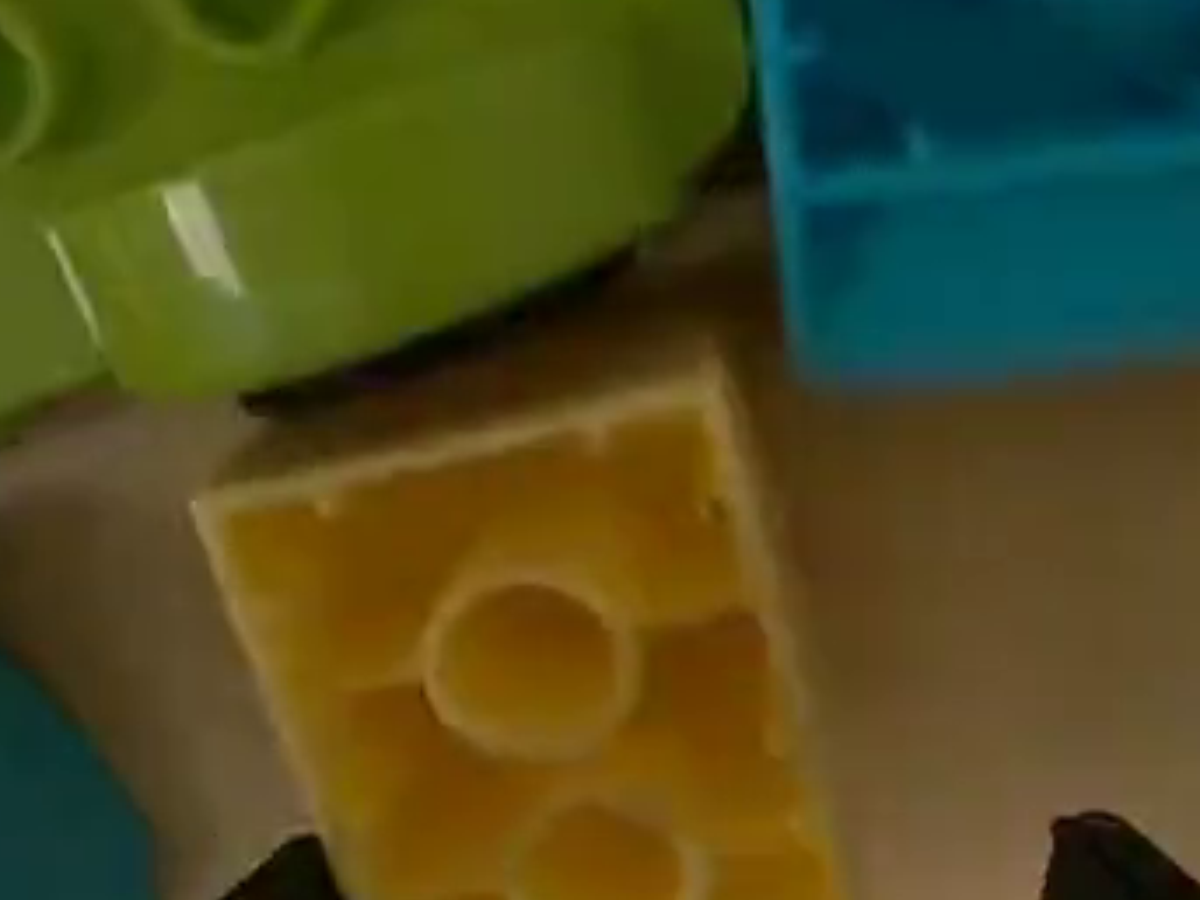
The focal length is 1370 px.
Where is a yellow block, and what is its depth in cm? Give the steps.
Position in the image: (505, 597)
Edges: (315, 798), (801, 676)
Size in pixels = sqrt((801 - 315)^2 + (798 - 676)^2) = 501 px
True size ≈ 3.2 cm
Depth = focal length * true size / size in pixels = 1370 * 3.2 / 501 = 8.8 cm
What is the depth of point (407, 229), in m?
0.070
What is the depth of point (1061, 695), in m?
0.110
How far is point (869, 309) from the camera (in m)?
0.080
